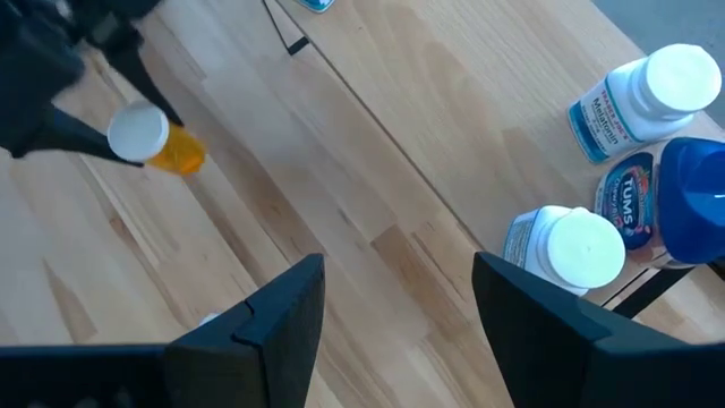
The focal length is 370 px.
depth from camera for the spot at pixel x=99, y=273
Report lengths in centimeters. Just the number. 44
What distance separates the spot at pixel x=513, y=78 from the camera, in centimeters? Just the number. 29
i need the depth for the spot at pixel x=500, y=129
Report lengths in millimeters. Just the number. 284
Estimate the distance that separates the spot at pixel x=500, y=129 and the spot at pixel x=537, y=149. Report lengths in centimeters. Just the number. 3
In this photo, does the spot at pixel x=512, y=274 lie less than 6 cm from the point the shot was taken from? no
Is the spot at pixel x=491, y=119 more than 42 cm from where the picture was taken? no
